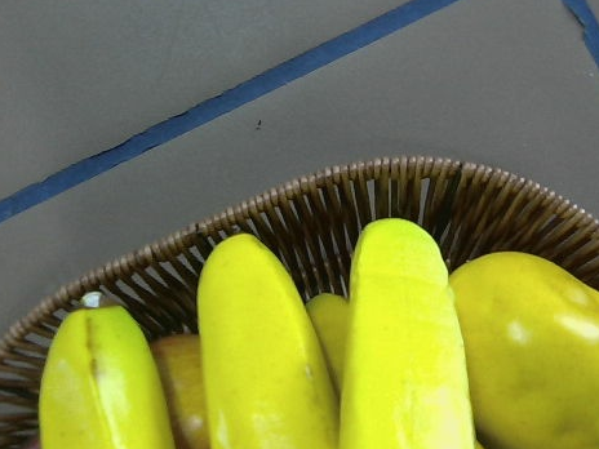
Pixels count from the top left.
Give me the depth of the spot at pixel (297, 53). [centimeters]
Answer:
28.3 centimeters.
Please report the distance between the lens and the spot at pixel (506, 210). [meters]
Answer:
0.238 meters.
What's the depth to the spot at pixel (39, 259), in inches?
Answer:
11.4 inches.
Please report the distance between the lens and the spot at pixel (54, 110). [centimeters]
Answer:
29.3 centimeters.
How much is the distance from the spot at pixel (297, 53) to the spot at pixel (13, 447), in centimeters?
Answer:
21.5 centimeters.
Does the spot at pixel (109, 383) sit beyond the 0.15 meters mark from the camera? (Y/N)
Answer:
Y.
